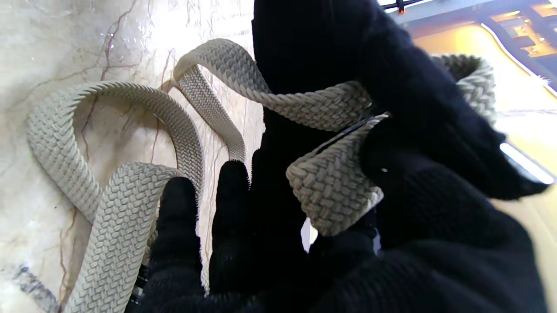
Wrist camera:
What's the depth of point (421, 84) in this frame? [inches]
2.9 in.
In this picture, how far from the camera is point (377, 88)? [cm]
8.8 cm.
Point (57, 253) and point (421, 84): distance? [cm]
21.5 cm.
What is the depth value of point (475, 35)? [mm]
707 mm.
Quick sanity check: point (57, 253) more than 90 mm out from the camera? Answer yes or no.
Yes.
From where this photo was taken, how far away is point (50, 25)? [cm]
15.1 cm.
